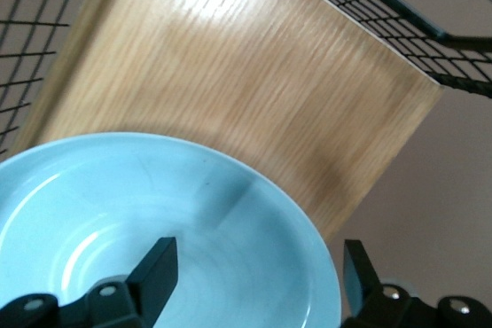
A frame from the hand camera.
Query: Which way is the plate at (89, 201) from the gripper, left or right? Reply in plain English.
Result: Left, judging by the image.
Query: To aim at the plate, must I shift up or down in what my camera sees? Reply in plain English.
Result: Up, in the image.
